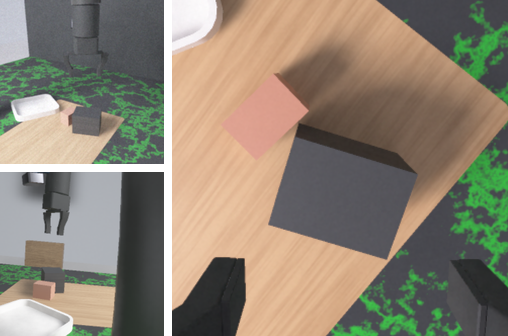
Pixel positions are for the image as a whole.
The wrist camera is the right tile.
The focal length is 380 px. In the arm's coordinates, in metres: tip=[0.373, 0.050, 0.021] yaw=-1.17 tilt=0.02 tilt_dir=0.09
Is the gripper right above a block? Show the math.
Block: at (343, 191)
Where the gripper would land: (331, 183)
Error right in the image ≈ 0.008 m
Error up in the image ≈ -0.005 m
Image right, in the arm's axes = (cos(yaw), sin(yaw)) = (cos(-1.17), sin(-1.17)) = (0.390, -0.921)
Image up, in the arm's axes = (-sin(yaw), cos(yaw)) = (0.921, 0.390)
Move = error right × image right + error up × image up = 0.008 × (0.390, -0.921) + (-0.005) × (0.921, 0.390) = (-0.001, -0.009) m
New position = tip + move = (0.373, 0.050) + (-0.001, -0.009) = (0.372, 0.041) m
Distance to move = √((-0.001)² + (-0.009)²) = 0.009 m
Lined up (within 0.02 m)? 0.009 < 0.02, so yes
